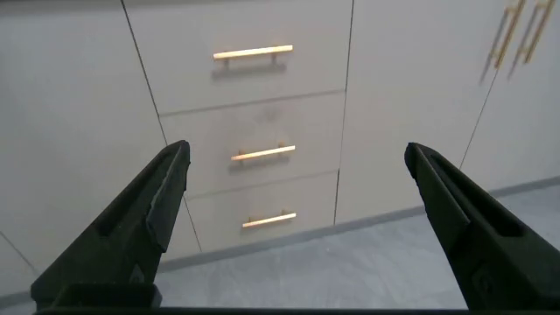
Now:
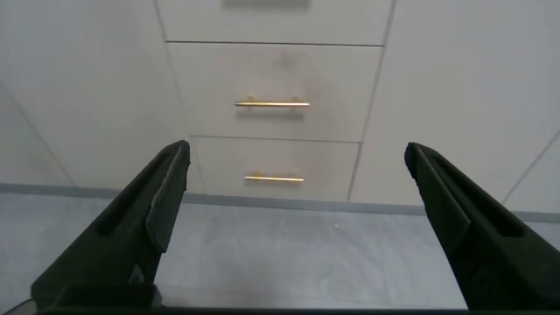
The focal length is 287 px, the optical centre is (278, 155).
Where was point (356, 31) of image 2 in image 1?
[324, 84]
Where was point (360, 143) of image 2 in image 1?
[338, 170]
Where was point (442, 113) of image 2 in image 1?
[394, 134]
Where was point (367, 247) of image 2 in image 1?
[362, 261]
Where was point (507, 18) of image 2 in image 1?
[424, 62]
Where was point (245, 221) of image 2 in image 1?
[246, 269]
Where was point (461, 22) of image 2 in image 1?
[396, 67]
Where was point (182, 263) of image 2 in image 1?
out of view
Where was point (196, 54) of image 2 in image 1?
[191, 123]
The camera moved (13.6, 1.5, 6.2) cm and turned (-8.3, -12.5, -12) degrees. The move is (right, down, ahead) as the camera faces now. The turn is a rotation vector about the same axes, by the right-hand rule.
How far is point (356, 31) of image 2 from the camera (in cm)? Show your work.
In image 1: (324, 84)
Lens distortion: small
Corrected for the turn = (324, 84) rotated by (8.3, 12.5, 12) degrees = (416, 51)
Parallax in x = 416 - 356 = 60 px
Pixels from centre = 416 - 278 = 138 px
Depth = (focal length * move right - pixels from centre * move ahead) / parallax = (287 * 13.6 - 138 * 6.2) / 60 = (3903.2 - 855.6) / 60 = 3047.6 / 60 = 50.8 cm
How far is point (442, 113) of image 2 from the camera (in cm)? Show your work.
In image 1: (394, 134)
Lens distortion: small
Corrected for the turn = (394, 134) rotated by (8.3, 12.5, 12) degrees = (485, 122)
Parallax in x = 485 - 442 = 43 px
Pixels from centre = 485 - 278 = 207 px
Depth = (focal length * move right - pixels from centre * move ahead) / parallax = (287 * 13.6 - 207 * 6.2) / 43 = (3903.2 - 1283.4) / 43 = 2619.8 / 43 = 60.9 cm
